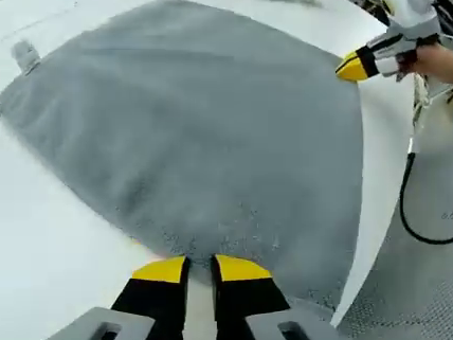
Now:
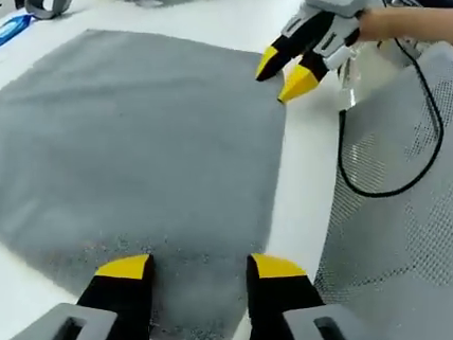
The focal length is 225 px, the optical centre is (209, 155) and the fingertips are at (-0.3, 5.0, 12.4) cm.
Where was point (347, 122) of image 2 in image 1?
[412, 166]
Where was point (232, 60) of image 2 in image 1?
[316, 57]
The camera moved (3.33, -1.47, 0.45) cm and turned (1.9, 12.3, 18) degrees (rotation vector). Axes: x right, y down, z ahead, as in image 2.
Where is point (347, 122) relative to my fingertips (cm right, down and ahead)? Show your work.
Same point in image 1: (412, 166)
Lens distortion: too large to triangulate
Depth by eye ≈ 24.1 cm
Right of the camera ≈ 17.3 cm
Down from the camera ≈ -4.1 cm
Offset = (right, down, depth) - fingertips = (17.3, -4.1, 24.1) - (-0.3, 5.0, 12.4) = (17.6, -9.1, 11.7) cm
Between the fingers? no
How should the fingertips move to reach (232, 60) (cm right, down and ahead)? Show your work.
Same point in image 1: (316, 57)
Lens distortion: too large to triangulate
Depth by eye ≈ 30.2 cm
Right of the camera ≈ 3.2 cm
Down from the camera ≈ -13.6 cm
Offset = (right, down, depth) - fingertips = (3.2, -13.6, 30.2) - (-0.3, 5.0, 12.4) = (3.5, -18.6, 17.8) cm
Between the fingers? no
